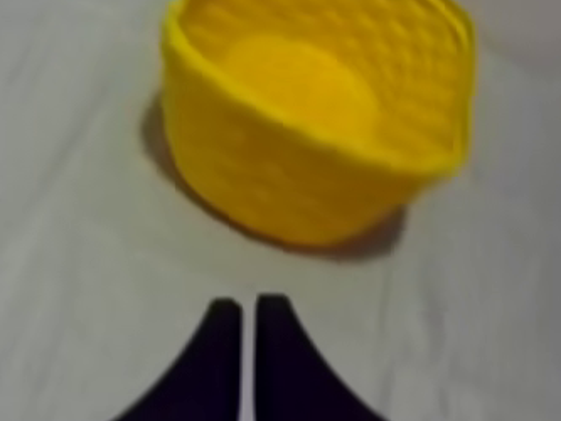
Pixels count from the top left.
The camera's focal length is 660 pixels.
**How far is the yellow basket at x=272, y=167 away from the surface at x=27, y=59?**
about 19cm

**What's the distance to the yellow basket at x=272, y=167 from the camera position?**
about 32cm

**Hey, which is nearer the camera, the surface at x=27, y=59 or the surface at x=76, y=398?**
the surface at x=76, y=398

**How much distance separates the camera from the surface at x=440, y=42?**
about 42cm

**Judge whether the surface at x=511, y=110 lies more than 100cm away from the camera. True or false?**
false

